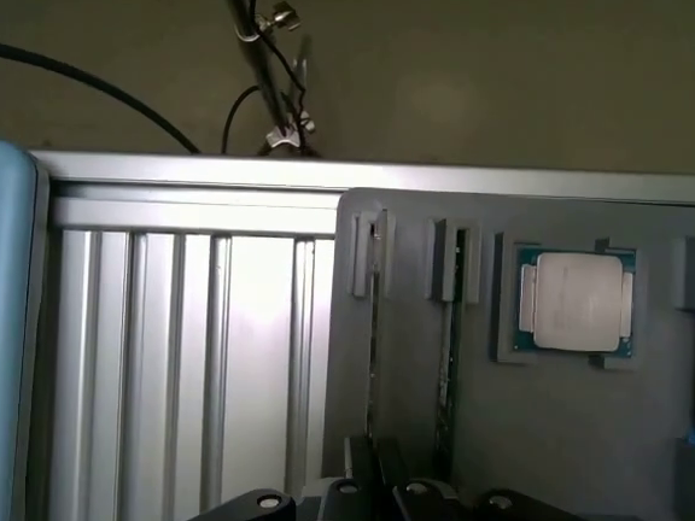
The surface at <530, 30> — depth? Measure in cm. I'd estimate 113.6 centimeters.
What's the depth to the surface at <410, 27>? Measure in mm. 1123 millimeters, roughly.
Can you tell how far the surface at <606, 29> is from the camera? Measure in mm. Estimated at 1144 millimeters.
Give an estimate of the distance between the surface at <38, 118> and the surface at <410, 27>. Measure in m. Best guess: 0.892 meters.
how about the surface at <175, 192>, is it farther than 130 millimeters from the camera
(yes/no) Yes.
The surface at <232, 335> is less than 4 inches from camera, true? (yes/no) No.
